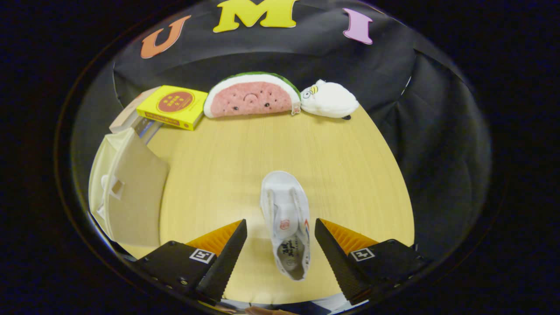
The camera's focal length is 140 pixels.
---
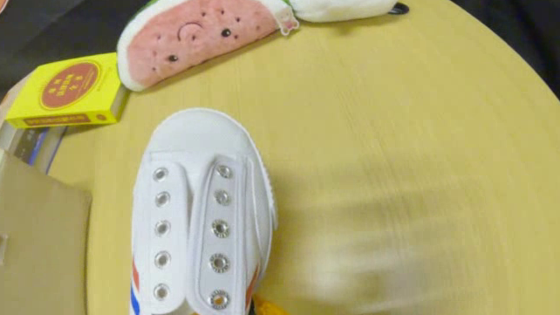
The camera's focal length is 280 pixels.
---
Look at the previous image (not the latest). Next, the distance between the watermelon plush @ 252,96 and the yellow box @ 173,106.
About 28.7cm, straight-line.
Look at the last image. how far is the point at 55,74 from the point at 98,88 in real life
15.7cm
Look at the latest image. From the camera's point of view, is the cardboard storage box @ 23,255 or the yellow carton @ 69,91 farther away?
Farther: the yellow carton
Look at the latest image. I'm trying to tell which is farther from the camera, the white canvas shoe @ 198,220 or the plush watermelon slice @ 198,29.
The plush watermelon slice lies farther out.
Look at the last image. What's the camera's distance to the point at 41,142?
41.6cm or so.
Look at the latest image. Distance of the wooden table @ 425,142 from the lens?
Maybe 27.0cm.
